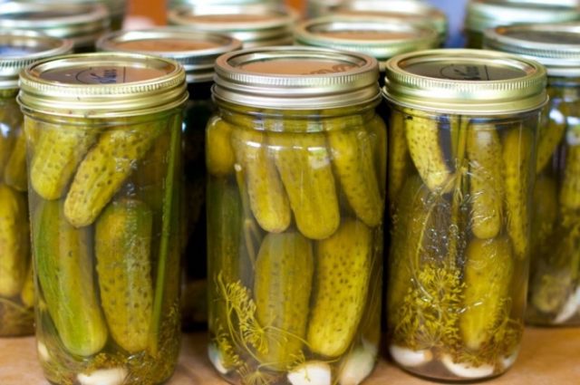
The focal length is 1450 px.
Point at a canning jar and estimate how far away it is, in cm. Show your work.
Location: (459, 207)
Edges: (454, 379), (468, 50)
Apparent size = √((468 − 454)² + (379 − 50)²) = 329 px
Real size ≈ 18.5 cm
Distance from the camera = focal length × real size ÷ apparent size = 1450 × 18.5 ÷ 329 = 81.5 cm
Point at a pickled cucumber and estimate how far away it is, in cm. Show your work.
Location: (67, 280)
Edges: (47, 202), (89, 354)
Apparent size = √((89 − 47)² + (354 − 202)²) = 158 px
Real size ≈ 8.7 cm
Distance from the camera = focal length × real size ÷ apparent size = 1450 × 8.7 ÷ 158 = 79.8 cm
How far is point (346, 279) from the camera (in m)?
0.80
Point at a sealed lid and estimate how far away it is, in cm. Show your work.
Location: (103, 85)
Edges: (20, 87), (185, 85)
Apparent size = √((185 − 20)² + (87 − 85)²) = 165 px
Real size ≈ 8.8 cm
Distance from the camera = focal length × real size ÷ apparent size = 1450 × 8.8 ÷ 165 = 77.3 cm
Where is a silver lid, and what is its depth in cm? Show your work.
Location: (296, 79)
Edges: (215, 79), (376, 79)
Apparent size = 376 − 215 = 161 px
Real size ≈ 8.7 cm
Distance from the camera = focal length × real size ÷ apparent size = 1450 × 8.7 ÷ 161 = 78.4 cm
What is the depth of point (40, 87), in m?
0.76
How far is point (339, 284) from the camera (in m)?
0.80
